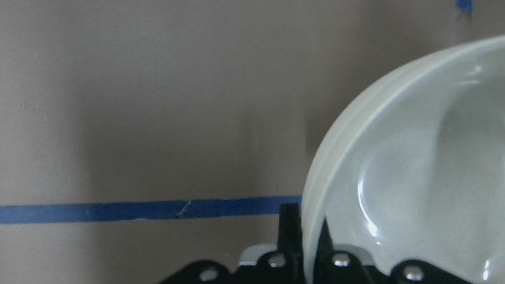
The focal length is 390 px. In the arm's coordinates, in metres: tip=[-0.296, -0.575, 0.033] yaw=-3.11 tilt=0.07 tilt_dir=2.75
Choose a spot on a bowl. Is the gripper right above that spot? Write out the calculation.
Bowl: pixel (435, 171)
Spot straight below the gripper: (288, 188)
Offset right in the picture ≈ 0.076 m
Offset up in the picture ≈ 0.007 m
Picture right, in the arm's axes = (cos(yaw), sin(yaw)) = (cos(-3.11), sin(-3.11)) = (-1.000, -0.032)
Picture up, in the arm's axes = (-sin(yaw), cos(yaw)) = (0.032, -1.000)
Move = offset right × picture right + offset up × picture up = 0.076 × (-1.000, -0.032) + 0.007 × (0.032, -1.000) = (-0.076, -0.009) m
Target = tip + move = (-0.296, -0.575) + (-0.076, -0.009) = (-0.372, -0.584) m
Length of the move = √((-0.076)² + (-0.009)²) = 0.077 m
Lined up (within 0.02 m)? 0.077 ≥ 0.02, so no
